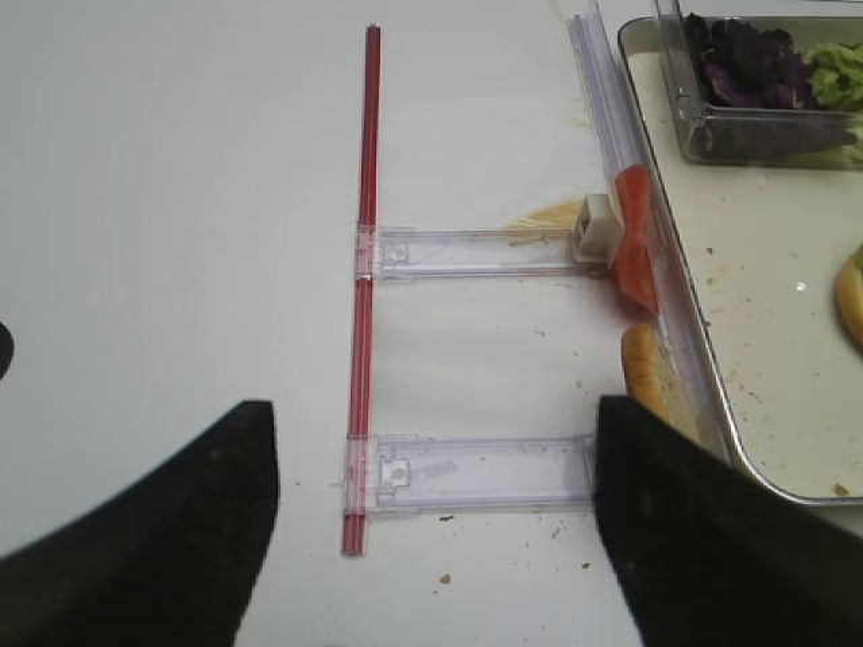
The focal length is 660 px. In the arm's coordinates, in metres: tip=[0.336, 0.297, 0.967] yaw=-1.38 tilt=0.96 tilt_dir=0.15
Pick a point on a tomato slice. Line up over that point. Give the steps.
Tomato slice: at (630, 268)
Going straight down, the gripper lands at: (409, 618)
Gap right in the picture ≈ 0.117 m
Gap up in the picture ≈ 0.164 m
Picture right, in the arm's axes = (cos(yaw), sin(yaw)) = (cos(-1.38), sin(-1.38)) = (0.190, -0.982)
Picture up, in the arm's axes = (-sin(yaw), cos(yaw)) = (0.982, 0.190)
Move = gap right × picture right + gap up × picture up = 0.117 × (0.190, -0.982) + 0.164 × (0.982, 0.190) = (0.183, -0.084) m
Target = tip + move = (0.336, 0.297) + (0.183, -0.084) = (0.519, 0.213) m
Distance to move = √(0.183² + (-0.084)²) = 0.201 m
Lined up before the move (within 0.02 m)? 0.201 ≥ 0.02, so no
